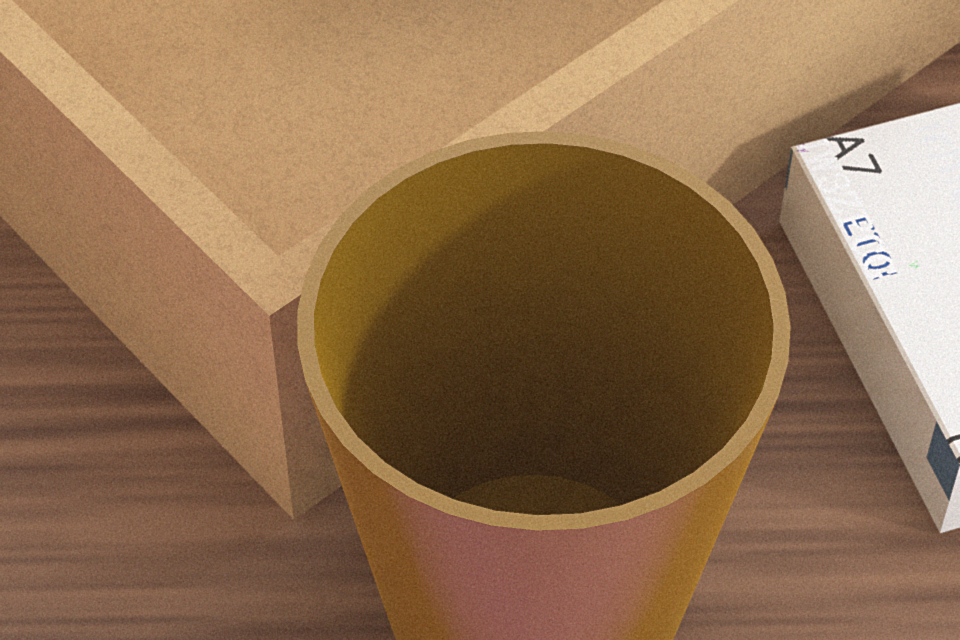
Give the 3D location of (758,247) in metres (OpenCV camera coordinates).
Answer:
(0.051, -0.013, 0.443)

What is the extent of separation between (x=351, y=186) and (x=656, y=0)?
0.097 m

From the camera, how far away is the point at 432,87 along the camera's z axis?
596 millimetres

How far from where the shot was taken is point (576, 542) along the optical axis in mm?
413

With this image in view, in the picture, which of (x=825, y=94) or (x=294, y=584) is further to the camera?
(x=825, y=94)

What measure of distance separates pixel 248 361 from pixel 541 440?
6.9cm

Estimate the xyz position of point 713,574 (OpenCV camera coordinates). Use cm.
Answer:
(5.0, 5.5, 51.8)

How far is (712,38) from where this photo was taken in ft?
1.697

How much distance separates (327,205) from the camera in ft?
1.882

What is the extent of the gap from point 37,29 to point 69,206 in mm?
41

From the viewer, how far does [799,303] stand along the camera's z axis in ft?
1.838

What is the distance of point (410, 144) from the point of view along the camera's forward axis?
585 mm

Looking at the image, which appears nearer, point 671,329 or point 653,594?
point 653,594

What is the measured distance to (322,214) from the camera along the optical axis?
57.2cm

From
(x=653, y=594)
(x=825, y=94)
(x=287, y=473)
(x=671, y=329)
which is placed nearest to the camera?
(x=653, y=594)

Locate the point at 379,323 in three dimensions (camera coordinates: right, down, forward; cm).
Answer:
(-2.0, 0.1, 47.0)

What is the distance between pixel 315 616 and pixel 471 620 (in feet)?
0.230

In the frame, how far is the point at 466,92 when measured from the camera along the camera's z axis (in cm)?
59.5

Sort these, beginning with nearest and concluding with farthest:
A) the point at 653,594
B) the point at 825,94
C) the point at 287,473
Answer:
the point at 653,594
the point at 287,473
the point at 825,94

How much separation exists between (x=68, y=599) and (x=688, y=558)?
0.144m

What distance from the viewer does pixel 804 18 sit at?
21.31 inches

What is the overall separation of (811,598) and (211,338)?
13.8 centimetres

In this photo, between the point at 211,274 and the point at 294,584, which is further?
the point at 294,584
